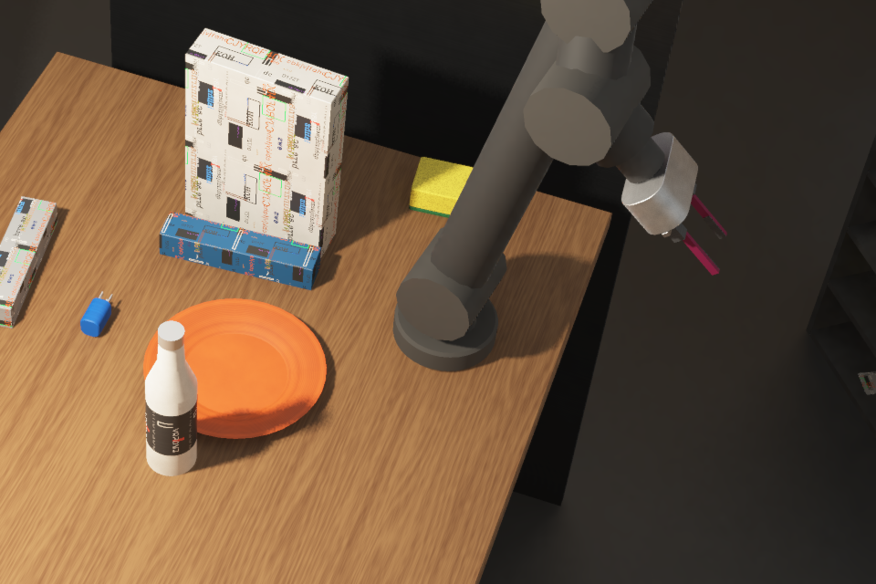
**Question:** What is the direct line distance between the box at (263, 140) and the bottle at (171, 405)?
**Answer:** 0.41 m

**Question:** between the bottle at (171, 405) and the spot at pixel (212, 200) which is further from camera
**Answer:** the spot at pixel (212, 200)

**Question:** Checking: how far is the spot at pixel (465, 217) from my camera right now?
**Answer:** 2.36 m

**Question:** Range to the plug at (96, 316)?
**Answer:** 2.50 m

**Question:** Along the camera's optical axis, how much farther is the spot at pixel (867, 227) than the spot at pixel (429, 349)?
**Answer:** 1.19 m

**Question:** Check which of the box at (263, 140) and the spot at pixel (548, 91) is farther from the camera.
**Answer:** the box at (263, 140)

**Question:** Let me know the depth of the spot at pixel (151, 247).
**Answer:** 2.63 m

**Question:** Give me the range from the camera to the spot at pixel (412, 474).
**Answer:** 2.42 m

